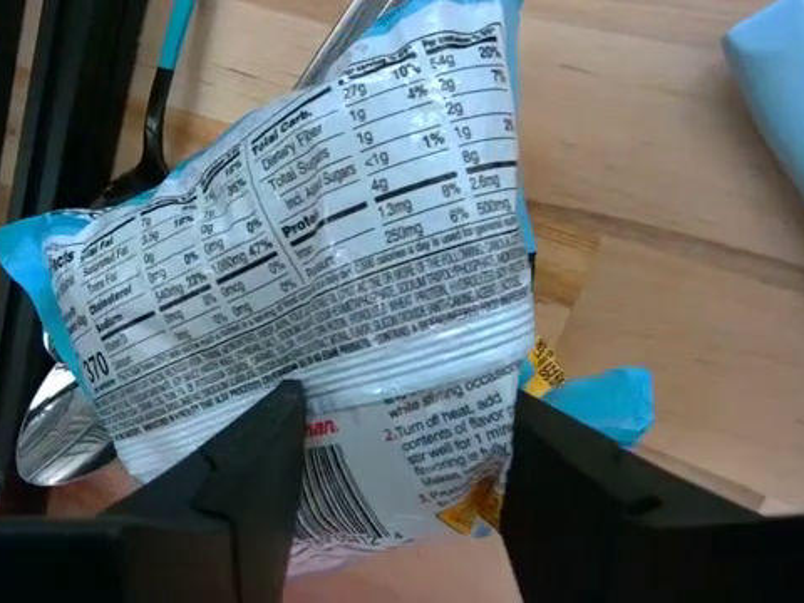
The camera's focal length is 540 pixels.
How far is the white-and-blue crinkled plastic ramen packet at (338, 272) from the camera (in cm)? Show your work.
Actual span: about 9.0 cm
Opposite edges: (250, 114), (482, 529)
Span in pixels = sqrt((482 - 250)^2 + (529 - 114)^2) = 475 px
Distance = focal length * actual span / span in pixels = 540 * 9.0 / 475 = 10.2 cm
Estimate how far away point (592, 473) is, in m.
0.067
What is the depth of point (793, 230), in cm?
11.4
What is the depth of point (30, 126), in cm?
16.9
